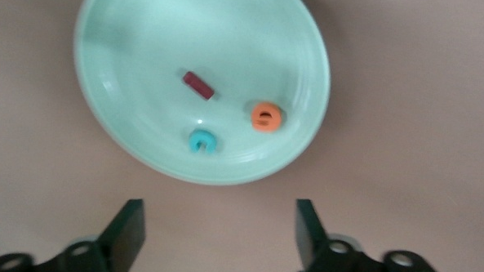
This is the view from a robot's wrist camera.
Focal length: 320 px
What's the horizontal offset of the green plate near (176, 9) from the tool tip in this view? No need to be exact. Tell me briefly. About 4 centimeters left, I think.
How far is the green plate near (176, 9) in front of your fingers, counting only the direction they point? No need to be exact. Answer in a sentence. That'd be 9 centimeters.
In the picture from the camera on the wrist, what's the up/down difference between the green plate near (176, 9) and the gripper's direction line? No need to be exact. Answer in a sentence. Go 12 centimeters up.
